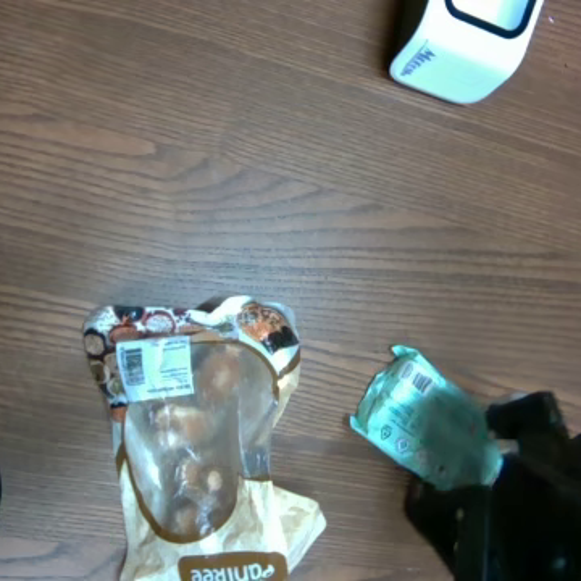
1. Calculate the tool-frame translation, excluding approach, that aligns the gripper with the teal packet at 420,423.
13 centimetres right / 19 centimetres down.
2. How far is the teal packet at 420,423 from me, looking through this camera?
40 centimetres.
